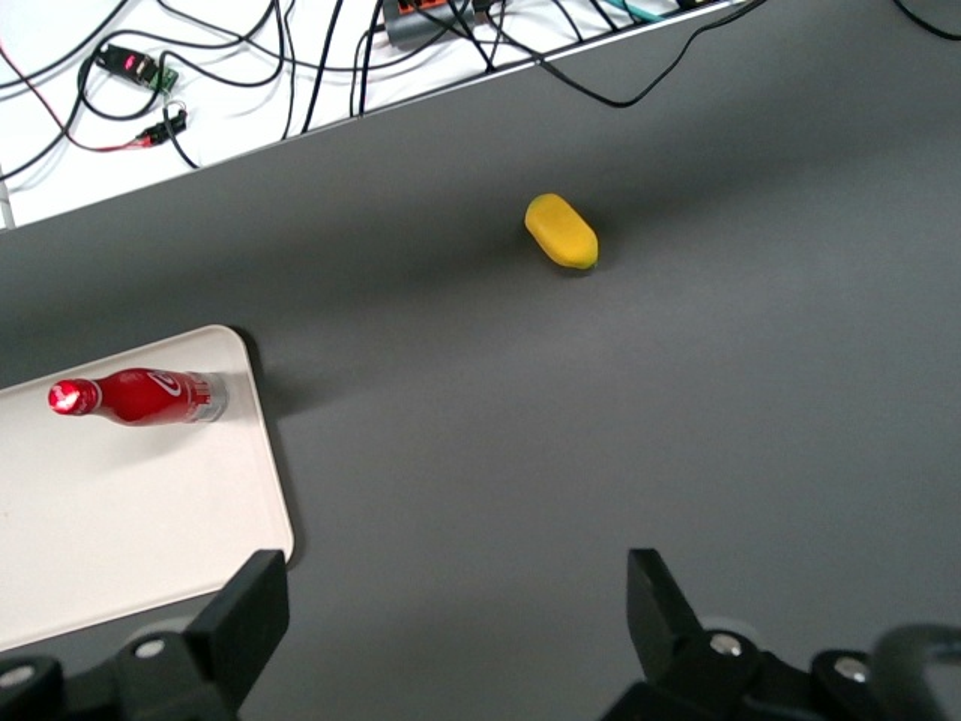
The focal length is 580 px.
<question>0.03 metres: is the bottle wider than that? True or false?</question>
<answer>True.</answer>
